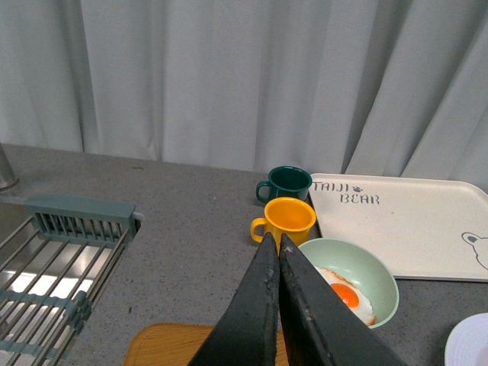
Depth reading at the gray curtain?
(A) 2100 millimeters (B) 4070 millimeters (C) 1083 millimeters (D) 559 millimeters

D

